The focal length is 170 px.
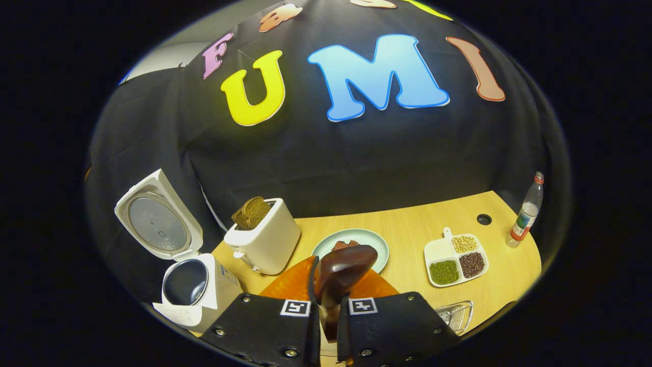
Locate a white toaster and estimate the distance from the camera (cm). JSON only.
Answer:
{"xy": [265, 236], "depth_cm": 35.3}

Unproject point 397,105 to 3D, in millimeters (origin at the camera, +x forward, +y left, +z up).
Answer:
(337, -177, 232)

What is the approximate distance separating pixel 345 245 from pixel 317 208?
0.22 m

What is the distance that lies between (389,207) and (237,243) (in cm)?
45.2

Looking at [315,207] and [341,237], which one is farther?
[315,207]

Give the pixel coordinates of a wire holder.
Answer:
(455, 316)

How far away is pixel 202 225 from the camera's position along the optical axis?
616 mm

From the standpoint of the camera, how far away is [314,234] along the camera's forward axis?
50.8 cm

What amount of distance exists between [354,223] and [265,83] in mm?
595

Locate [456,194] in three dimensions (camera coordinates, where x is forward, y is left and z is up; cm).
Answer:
(40.8, -42.2, -2.9)

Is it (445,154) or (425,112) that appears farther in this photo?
(445,154)

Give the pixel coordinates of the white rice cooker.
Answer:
[196,290]

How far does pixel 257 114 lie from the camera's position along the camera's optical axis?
45.6 cm

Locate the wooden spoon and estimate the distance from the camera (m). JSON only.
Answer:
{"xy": [343, 265], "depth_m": 0.071}

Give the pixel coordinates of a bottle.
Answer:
(527,211)

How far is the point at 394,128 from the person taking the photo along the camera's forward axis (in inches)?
14.59

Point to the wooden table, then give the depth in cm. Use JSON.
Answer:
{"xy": [407, 216], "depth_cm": 44.7}

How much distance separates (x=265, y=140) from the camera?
0.49m

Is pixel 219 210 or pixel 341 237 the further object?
pixel 219 210

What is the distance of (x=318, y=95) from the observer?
386mm

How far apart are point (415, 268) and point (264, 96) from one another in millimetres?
690

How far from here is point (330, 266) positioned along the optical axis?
0.07 metres

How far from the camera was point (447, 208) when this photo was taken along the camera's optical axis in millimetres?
403
